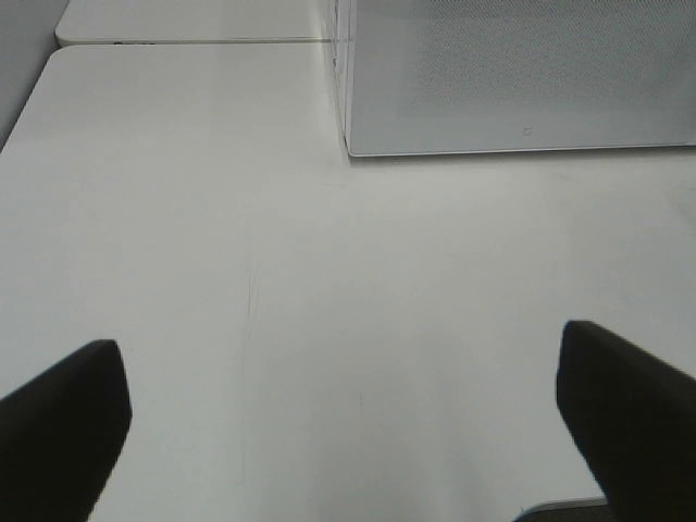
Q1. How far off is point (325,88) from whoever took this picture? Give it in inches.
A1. 25.3

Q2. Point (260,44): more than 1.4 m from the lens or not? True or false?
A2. False.

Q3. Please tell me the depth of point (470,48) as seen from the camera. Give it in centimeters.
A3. 46.4

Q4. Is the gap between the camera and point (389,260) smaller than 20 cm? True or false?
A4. False.

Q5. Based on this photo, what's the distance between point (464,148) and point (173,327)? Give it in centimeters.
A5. 32.5

